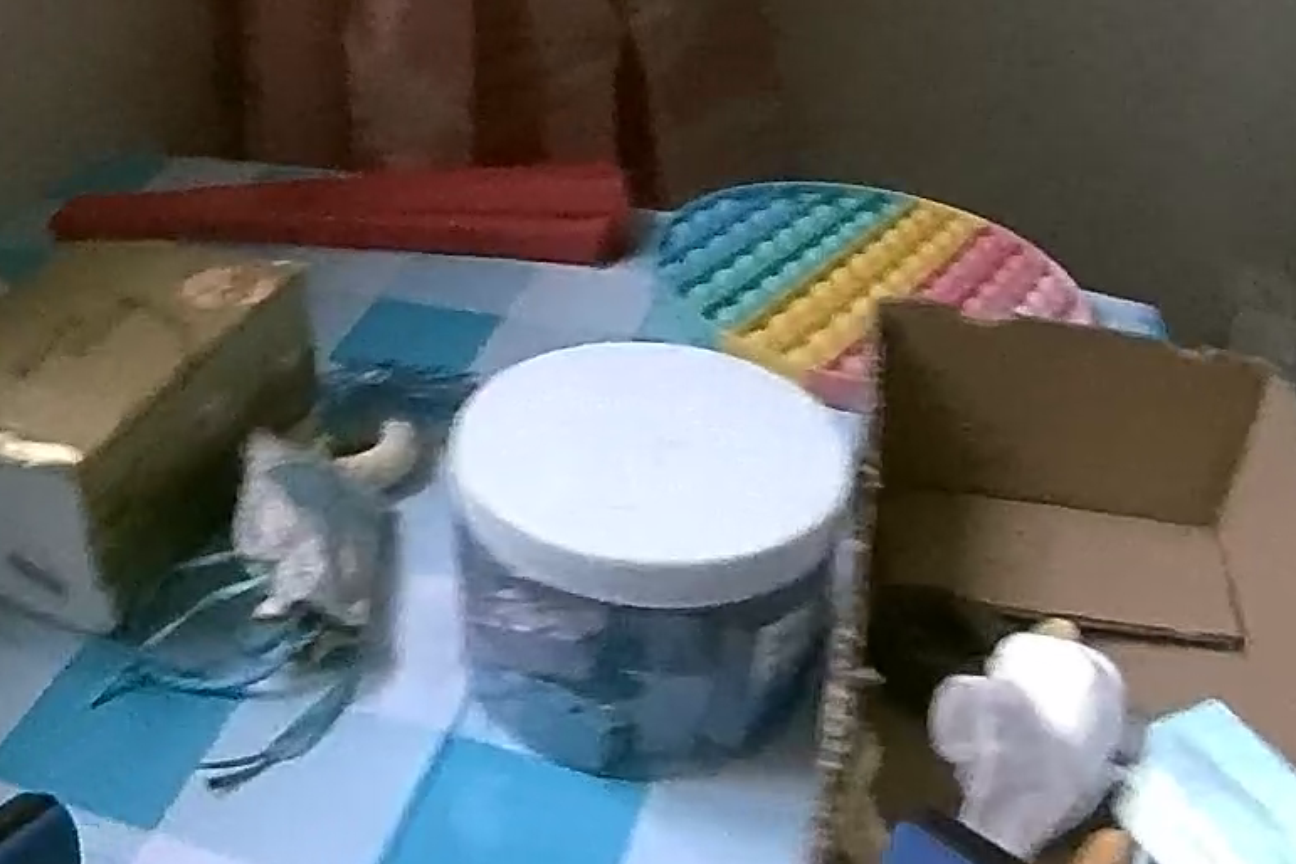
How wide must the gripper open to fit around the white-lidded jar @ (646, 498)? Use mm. My estimate is 87 mm.
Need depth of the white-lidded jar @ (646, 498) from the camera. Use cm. It's roughly 28.1 cm from the lens.
